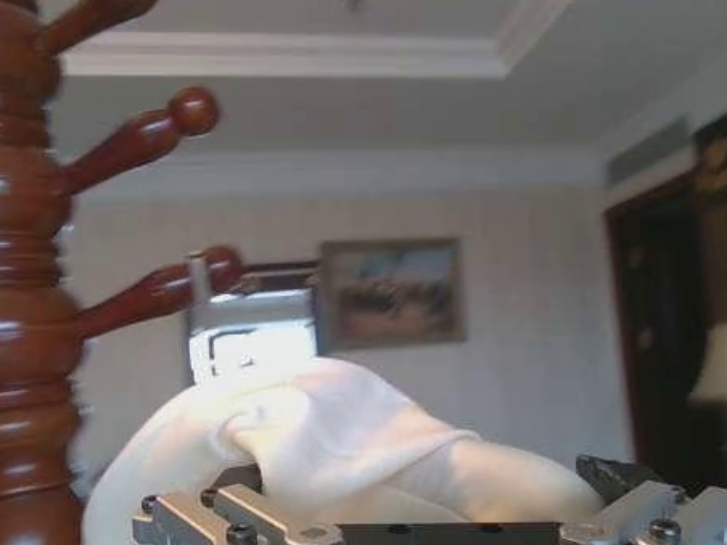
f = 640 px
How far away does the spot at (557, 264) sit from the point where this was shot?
That's 149.2 inches.

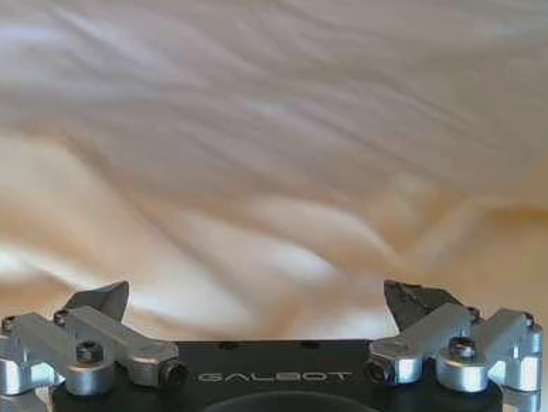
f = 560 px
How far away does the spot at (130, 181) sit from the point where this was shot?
That's 15.9 inches.

